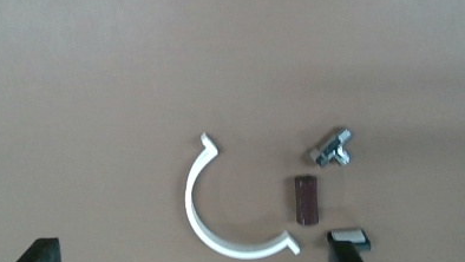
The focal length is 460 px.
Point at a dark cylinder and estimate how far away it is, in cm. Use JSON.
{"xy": [307, 209], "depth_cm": 59.7}
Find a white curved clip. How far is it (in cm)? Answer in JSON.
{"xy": [228, 248], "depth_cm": 60.9}
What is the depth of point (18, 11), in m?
0.580
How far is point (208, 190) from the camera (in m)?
0.613
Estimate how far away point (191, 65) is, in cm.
59.3
